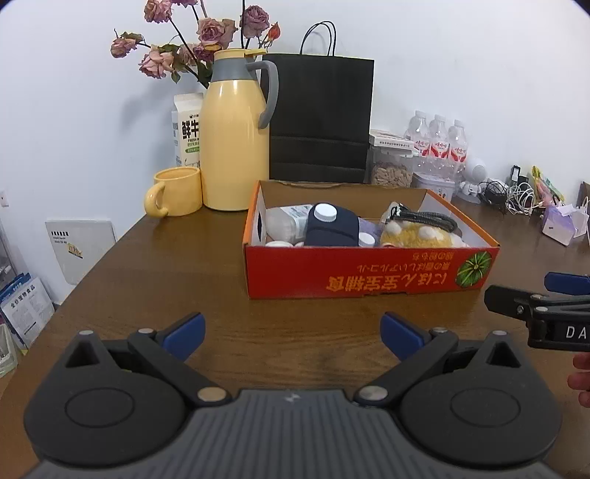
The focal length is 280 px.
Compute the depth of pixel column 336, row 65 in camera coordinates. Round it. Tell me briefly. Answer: I'd estimate 51 cm.
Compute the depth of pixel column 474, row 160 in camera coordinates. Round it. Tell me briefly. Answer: I'd estimate 64 cm.
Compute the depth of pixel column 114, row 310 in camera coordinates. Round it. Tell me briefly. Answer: I'd estimate 27 cm.
